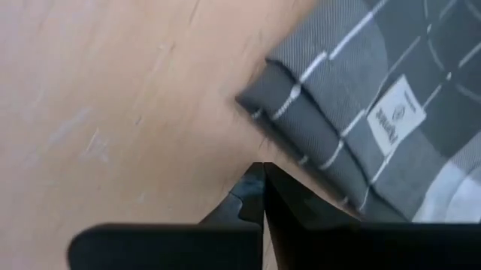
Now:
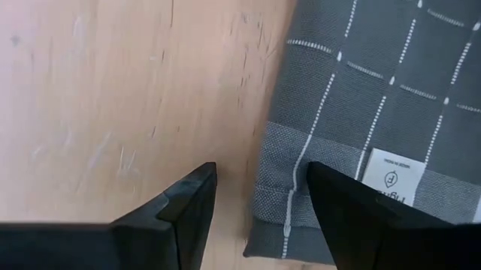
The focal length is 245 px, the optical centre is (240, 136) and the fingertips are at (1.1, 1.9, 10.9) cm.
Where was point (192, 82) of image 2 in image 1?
[194, 80]
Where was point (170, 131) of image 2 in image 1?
[158, 121]
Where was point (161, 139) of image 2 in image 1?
[146, 125]
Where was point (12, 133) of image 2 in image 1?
out of view
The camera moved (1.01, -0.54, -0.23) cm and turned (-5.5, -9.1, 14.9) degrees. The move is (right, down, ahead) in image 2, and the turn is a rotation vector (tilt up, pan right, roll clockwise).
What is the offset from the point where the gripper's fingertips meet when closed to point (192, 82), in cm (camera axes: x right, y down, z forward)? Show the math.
In image 1: (194, 80)
Lens distortion: small
Corrected for the turn = (194, 80) rotated by (5.5, 9.1, -14.9) degrees = (217, 65)
Shift in x = 217 - 192 = 25 px
Pixels from centre = 217 - 240 = -23 px
Depth = (focal length × move right - pixels from centre × move ahead) / shift = (245 × 1.01 - (-23) × (-0.23)) / 25 = (247.45 - 5.29) / 25 = 242.16 / 25 = 9.7 cm
Right of the camera = (x - centre x) × depth / focal length = (192 - 240) × 9.7 / 245 = -1.9 cm
Down from the camera = (y - centre y) × depth / focal length = (82 - 136) × 9.7 / 245 = -2.1 cm
From the fingertips = (right, down, depth) - fingertips = (-1.9, -2.1, 9.7) - (1.1, 1.9, 10.9) = (-3.0, -4.0, -1.2) cm
Between the fingers? no
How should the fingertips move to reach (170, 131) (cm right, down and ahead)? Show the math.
In image 1: (158, 121)
Lens distortion: small
Corrected for the turn = (158, 121) rotated by (5.5, 9.1, -14.9) degrees = (195, 115)
Shift in x = 195 - 170 = 25 px
Pixels from centre = 195 - 240 = -45 px
Depth = (focal length × move right - pixels from centre × move ahead) / shift = (245 × 1.01 - (-45) × (-0.23)) / 25 = (247.45 - 10.35) / 25 = 237.1 / 25 = 9.5 cm
Right of the camera = (x - centre x) × depth / focal length = (170 - 240) × 9.5 / 245 = -2.7 cm
Down from the camera = (y - centre y) × depth / focal length = (131 - 136) × 9.5 / 245 = -0.2 cm
From the fingertips = (right, down, depth) - fingertips = (-2.7, -0.2, 9.5) - (1.1, 1.9, 10.9) = (-3.8, -2.1, -1.4) cm
Between the fingers? no
